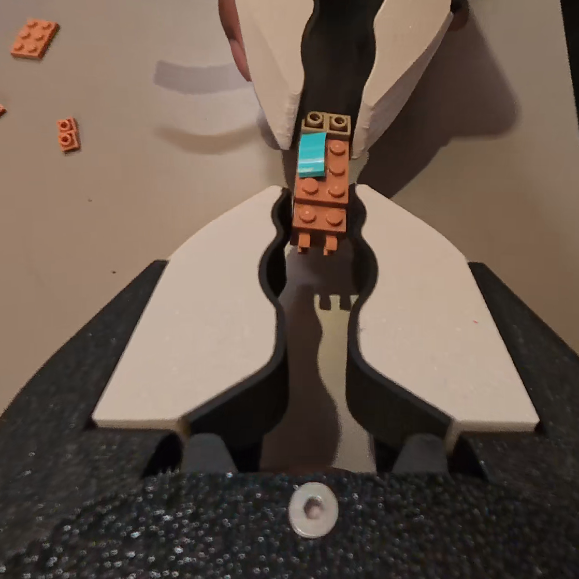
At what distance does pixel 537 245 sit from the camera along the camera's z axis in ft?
0.519

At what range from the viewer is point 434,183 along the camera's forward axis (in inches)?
6.65

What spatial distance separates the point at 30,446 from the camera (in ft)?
0.216

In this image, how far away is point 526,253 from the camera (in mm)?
158

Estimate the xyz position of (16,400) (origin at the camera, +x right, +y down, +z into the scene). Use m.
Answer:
(-0.042, 0.016, 0.072)

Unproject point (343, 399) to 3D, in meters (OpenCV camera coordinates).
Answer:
(0.020, 0.037, 0.155)

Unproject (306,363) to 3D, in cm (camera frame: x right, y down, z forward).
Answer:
(0.7, 2.5, 16.0)

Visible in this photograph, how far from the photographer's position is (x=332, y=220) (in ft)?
0.391

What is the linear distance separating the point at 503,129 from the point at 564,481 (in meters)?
0.160

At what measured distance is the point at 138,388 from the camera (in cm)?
7.2

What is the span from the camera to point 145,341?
79mm

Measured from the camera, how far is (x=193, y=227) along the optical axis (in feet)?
0.582

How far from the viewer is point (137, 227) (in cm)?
18.1
